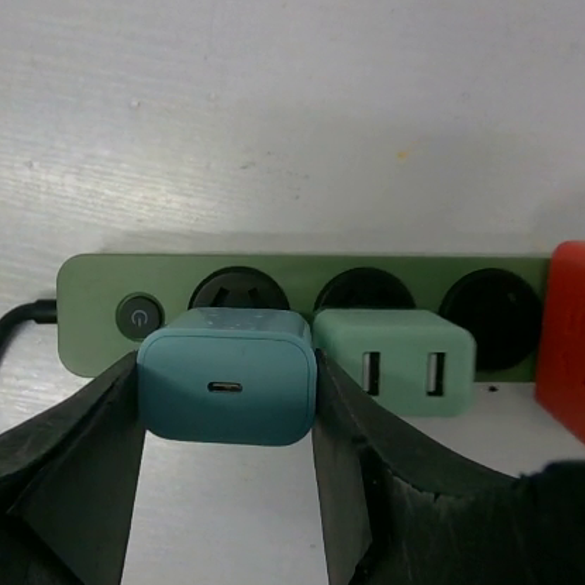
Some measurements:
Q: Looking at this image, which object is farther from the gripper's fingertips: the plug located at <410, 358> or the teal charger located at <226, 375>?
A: The plug
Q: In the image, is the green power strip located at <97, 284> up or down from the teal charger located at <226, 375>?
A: Up
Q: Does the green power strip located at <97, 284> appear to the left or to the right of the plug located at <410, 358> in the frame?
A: Left
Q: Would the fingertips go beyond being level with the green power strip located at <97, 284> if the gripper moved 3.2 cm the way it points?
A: No
